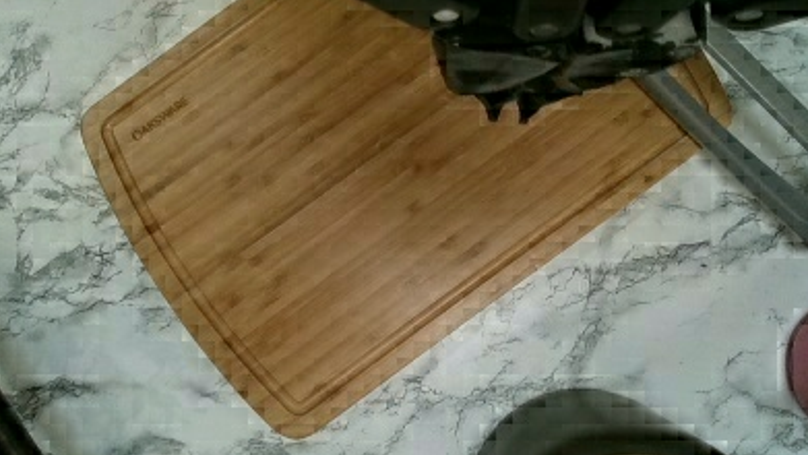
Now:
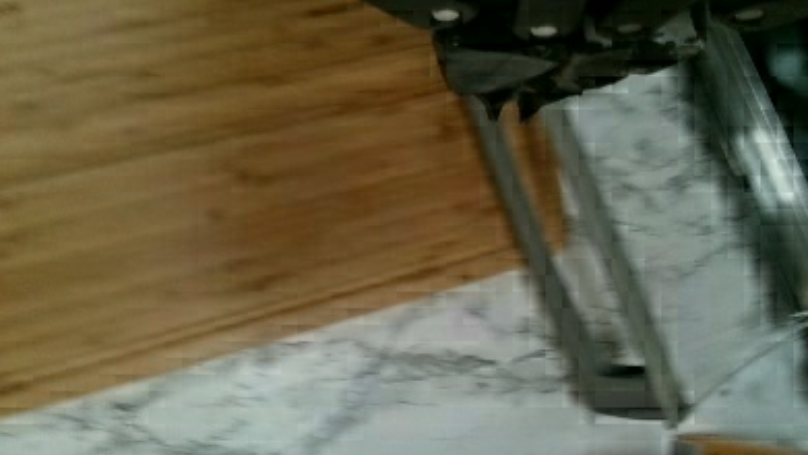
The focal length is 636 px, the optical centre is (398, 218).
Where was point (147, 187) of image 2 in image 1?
[351, 206]
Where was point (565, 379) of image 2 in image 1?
[778, 234]
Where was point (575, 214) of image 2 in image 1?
[728, 79]
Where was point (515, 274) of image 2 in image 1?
[694, 158]
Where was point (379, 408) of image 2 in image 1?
[615, 317]
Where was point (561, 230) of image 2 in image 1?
[724, 102]
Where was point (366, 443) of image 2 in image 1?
[616, 350]
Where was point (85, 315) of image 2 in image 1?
[350, 325]
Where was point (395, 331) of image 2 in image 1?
[605, 248]
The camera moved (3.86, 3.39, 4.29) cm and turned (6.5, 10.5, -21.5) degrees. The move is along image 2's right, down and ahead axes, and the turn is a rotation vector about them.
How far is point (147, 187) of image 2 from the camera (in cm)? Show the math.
In image 1: (351, 206)
Lens distortion: small
With the camera's turn undone = (351, 206) rotated by (-6.5, -10.5, 21.5) degrees = (228, 238)
Parallax in x = 228 - 147 = 81 px
Pixels from centre = 228 - 398 = -170 px
Depth = (focal length * move right - pixels from centre * move ahead) / parallax = (636 * 3.86 - (-170) * 4.29) / 81 = (2454.96 - (-729.3)) / 81 = 3184.26 / 81 = 39.3 cm
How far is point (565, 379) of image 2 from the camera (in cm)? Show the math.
In image 1: (778, 234)
Lens distortion: small
With the camera's turn undone = (778, 234) rotated by (-6.5, -10.5, 21.5) degrees = (600, 410)
Parallax in x = 600 - 565 = 35 px
Pixels from centre = 600 - 398 = 202 px
Depth = (focal length * move right - pixels from centre * move ahead) / parallax = (636 * 3.86 - 202 * 4.29) / 35 = (2454.96 - 866.58) / 35 = 1588.38 / 35 = 45.4 cm
